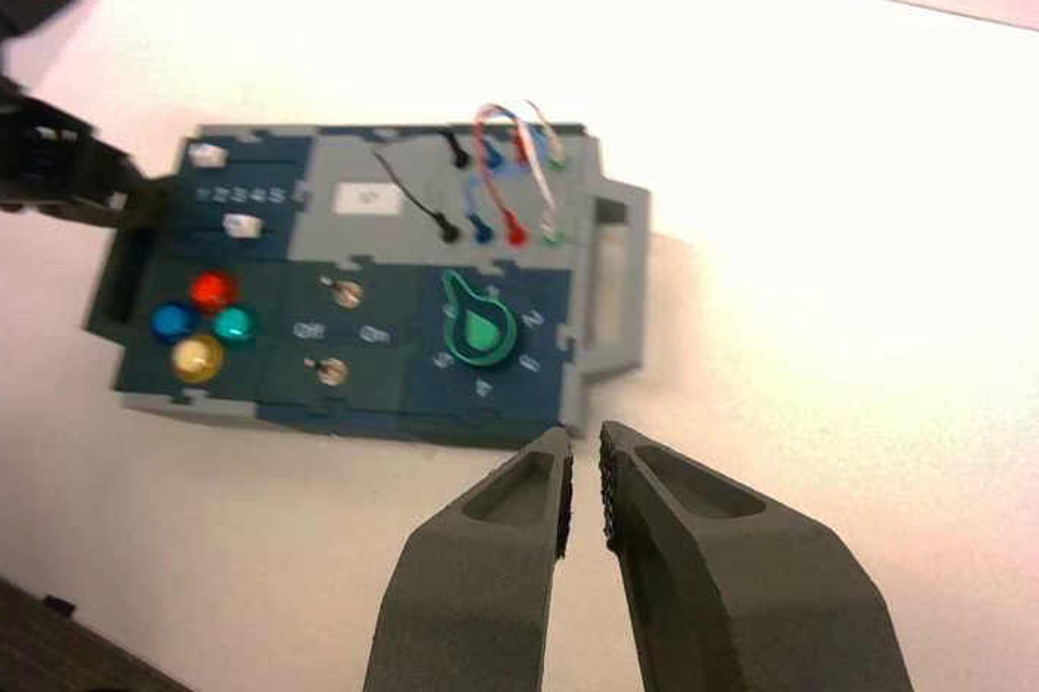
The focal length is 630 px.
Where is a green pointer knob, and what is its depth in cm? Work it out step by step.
Position in the image: (480, 329)
Edges: (447, 320), (513, 317)
Size in the image = √((513 - 447)² + (320 - 317)²) = 66 px
Physical size ≈ 4.1 cm
Depth = focal length × physical size / size in the image = 630 × 4.1 / 66 = 39.1 cm
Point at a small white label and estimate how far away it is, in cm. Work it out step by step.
Position in the image: (362, 199)
Edges: (335, 198), (400, 198)
Size in the image = 400 - 335 = 65 px
Physical size ≈ 4.7 cm
Depth = focal length × physical size / size in the image = 630 × 4.7 / 65 = 45.6 cm
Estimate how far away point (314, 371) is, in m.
0.400
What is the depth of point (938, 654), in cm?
38.3
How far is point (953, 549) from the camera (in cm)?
39.8
